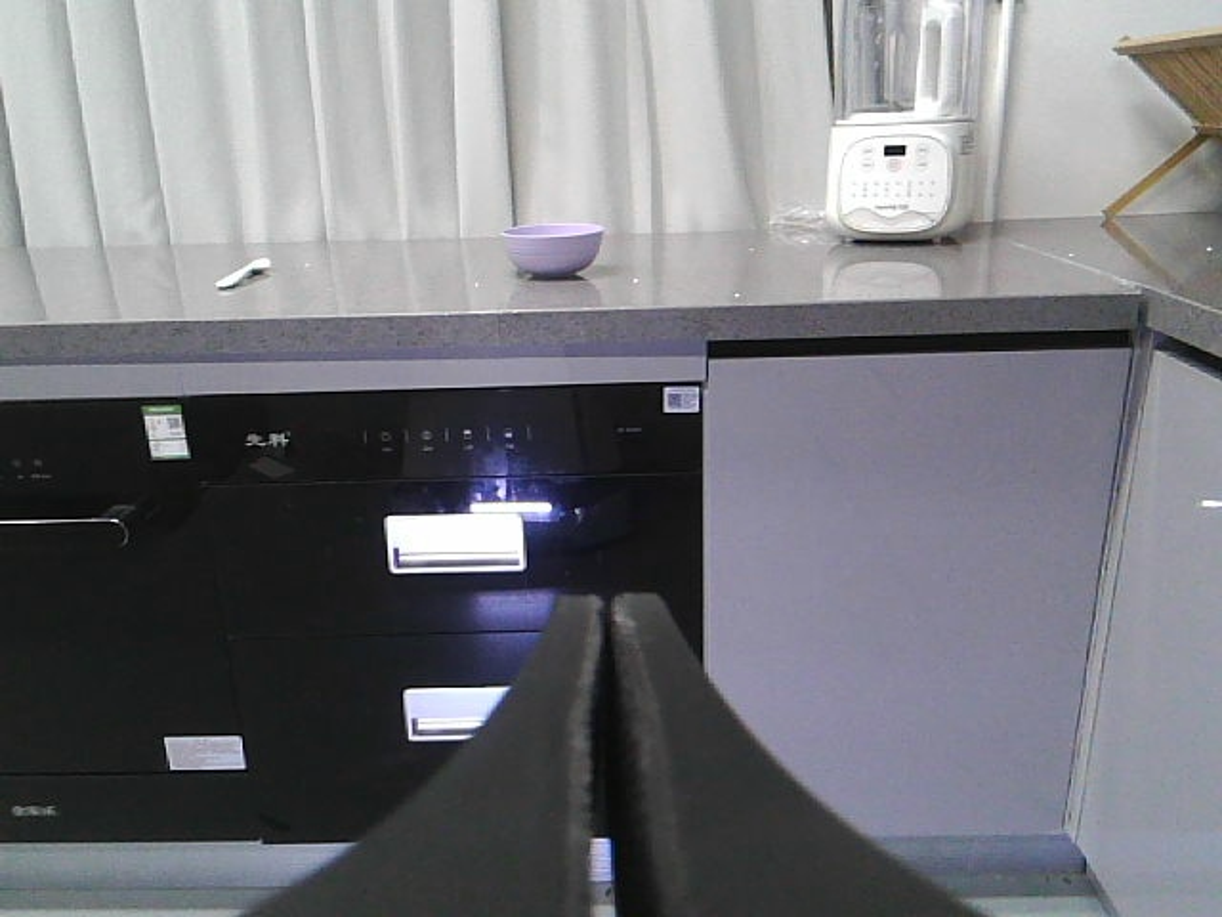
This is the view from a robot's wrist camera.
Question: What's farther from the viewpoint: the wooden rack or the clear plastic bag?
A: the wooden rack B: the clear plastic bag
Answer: B

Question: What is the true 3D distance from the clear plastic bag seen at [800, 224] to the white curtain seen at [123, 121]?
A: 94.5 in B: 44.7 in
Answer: B

